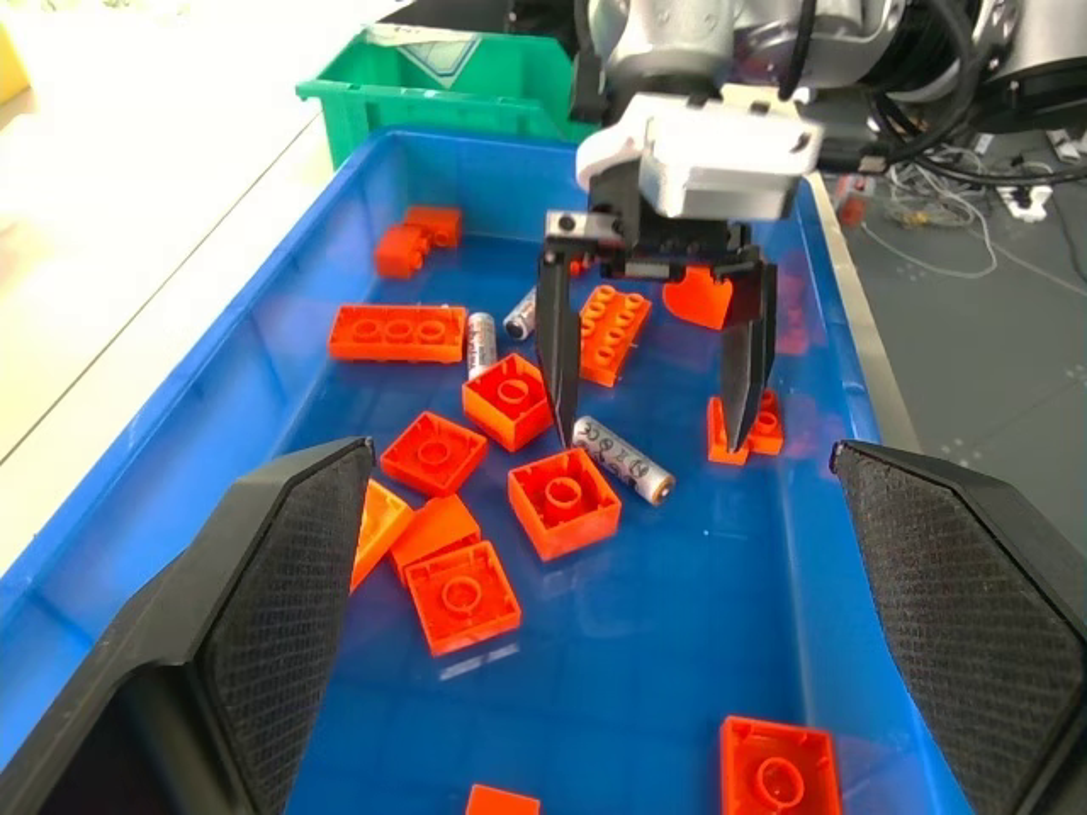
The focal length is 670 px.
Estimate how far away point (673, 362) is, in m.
0.32
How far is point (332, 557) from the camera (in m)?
0.08
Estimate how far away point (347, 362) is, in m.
0.30
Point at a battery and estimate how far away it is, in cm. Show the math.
Position in the image: (624, 460)
Opposite edges: (574, 424), (668, 494)
Apparent size = sqrt((668 - 574)**2 + (494 - 424)**2) = 117 px
Physical size ~ 4.6 cm
Distance from the camera = focal length * physical size / apparent size = 670 * 4.6 / 117 = 26.3 cm
